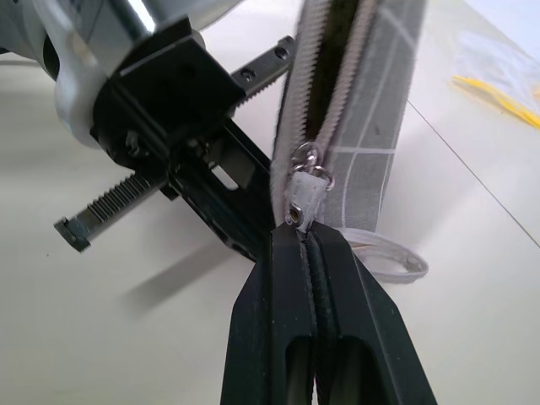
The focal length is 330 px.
Find the depth of pixel <170, 127>. (Unit: cm) roughly 11 cm
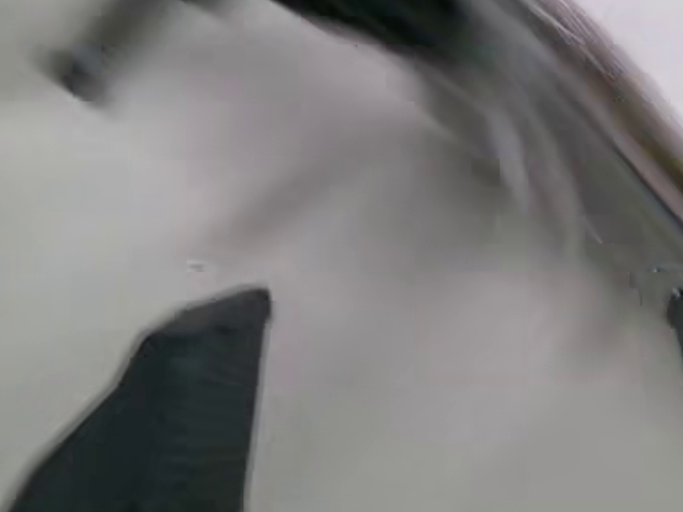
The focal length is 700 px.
Find the depth of pixel <589, 335>. (Unit: cm) roughly 20 cm
